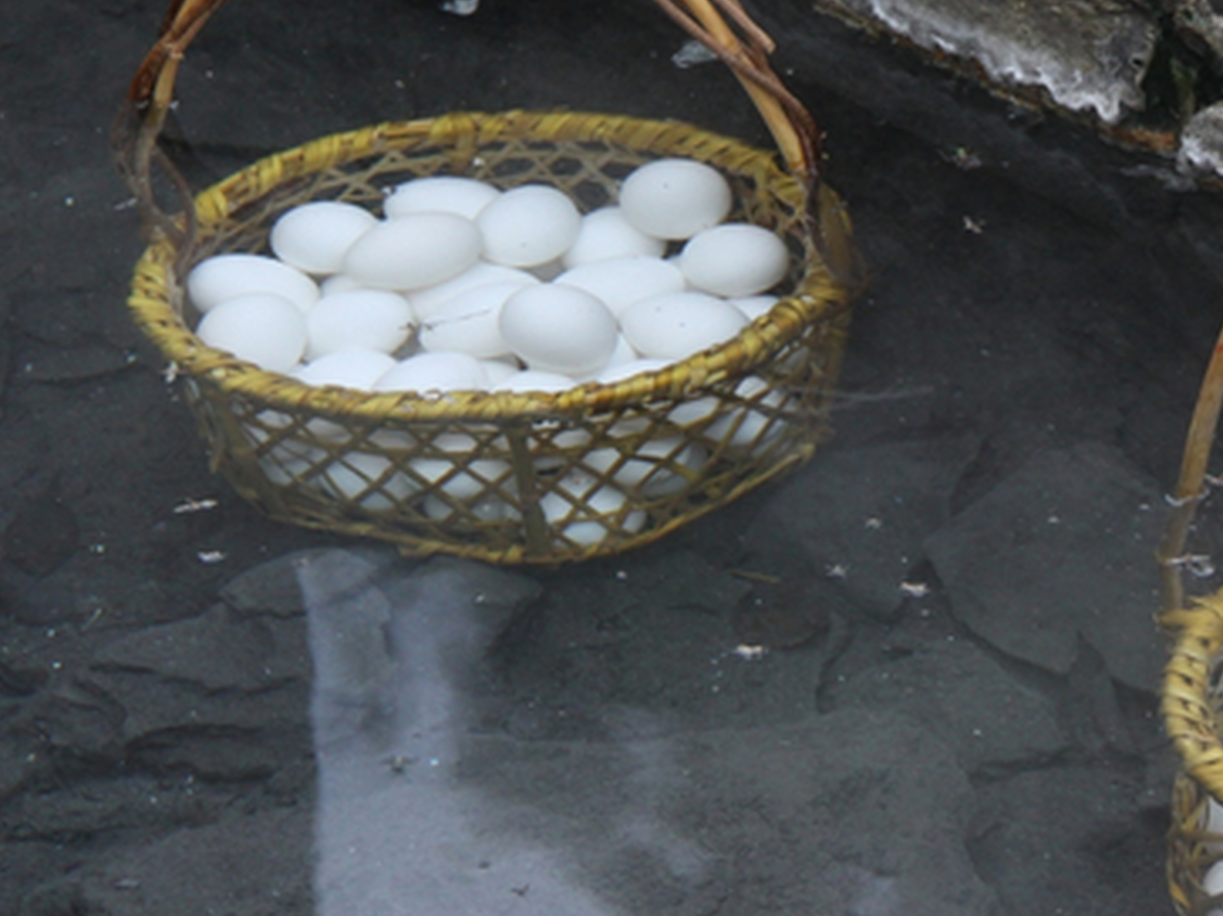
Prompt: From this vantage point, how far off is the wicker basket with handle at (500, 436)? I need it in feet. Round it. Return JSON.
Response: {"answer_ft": 4}

